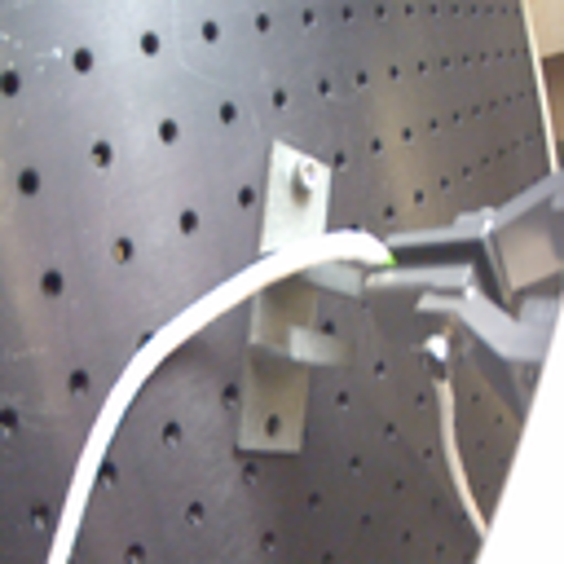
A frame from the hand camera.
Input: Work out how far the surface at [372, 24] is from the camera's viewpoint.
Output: about 8.1 inches
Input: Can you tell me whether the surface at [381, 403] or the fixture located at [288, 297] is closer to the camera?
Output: the fixture located at [288, 297]
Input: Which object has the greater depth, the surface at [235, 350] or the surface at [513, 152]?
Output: the surface at [513, 152]
